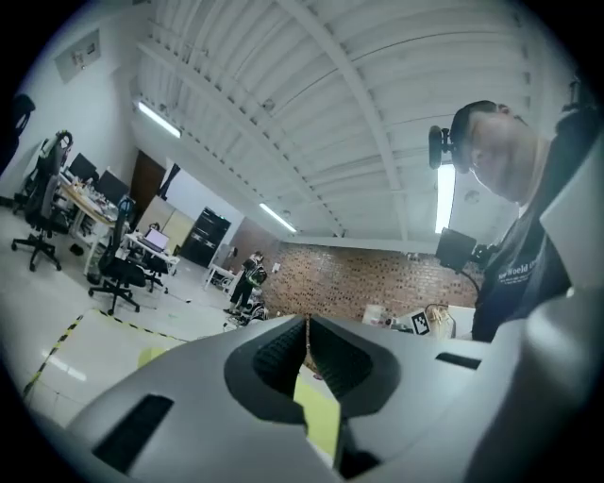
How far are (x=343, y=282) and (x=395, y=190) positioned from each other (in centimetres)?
210.7

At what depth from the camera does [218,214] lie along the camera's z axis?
7.52 metres

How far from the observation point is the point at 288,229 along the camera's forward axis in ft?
16.13

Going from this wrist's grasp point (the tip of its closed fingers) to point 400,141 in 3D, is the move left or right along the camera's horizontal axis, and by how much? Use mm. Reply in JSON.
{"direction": "right", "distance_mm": 1101}

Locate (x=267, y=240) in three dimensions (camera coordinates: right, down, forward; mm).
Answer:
(-1557, -138, 5994)

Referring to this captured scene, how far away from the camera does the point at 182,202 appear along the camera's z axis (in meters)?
5.77

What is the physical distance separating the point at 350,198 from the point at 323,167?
0.78 metres

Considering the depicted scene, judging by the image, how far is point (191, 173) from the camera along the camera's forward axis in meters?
2.88

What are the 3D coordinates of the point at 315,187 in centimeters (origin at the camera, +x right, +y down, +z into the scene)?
(22.3, -106.3, 258.4)

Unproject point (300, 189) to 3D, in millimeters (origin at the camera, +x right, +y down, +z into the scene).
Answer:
(-60, -992, 2503)

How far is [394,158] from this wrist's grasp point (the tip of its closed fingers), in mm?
2103

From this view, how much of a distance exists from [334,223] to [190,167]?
3914 mm

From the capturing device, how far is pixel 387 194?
2030mm

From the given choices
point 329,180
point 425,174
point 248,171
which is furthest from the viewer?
point 248,171

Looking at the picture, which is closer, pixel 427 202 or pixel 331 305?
pixel 427 202

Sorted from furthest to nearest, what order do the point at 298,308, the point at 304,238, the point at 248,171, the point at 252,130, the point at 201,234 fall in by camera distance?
1. the point at 201,234
2. the point at 304,238
3. the point at 298,308
4. the point at 248,171
5. the point at 252,130

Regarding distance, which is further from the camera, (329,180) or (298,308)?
(298,308)

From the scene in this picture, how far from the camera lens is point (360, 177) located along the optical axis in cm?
197.6

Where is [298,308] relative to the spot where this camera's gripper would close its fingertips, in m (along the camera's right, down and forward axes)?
(-0.137, 1.586, 3.253)

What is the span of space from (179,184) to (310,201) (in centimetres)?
706.4

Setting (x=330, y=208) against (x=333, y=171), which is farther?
(x=330, y=208)

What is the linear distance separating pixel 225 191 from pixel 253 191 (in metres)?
0.81

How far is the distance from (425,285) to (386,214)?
145.1cm

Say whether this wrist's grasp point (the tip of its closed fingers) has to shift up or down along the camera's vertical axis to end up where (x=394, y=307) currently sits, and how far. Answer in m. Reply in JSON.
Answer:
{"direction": "down", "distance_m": 1.067}

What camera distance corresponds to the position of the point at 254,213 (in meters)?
4.12

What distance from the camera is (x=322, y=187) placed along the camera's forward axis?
2.52 metres

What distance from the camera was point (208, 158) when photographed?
2.65 meters
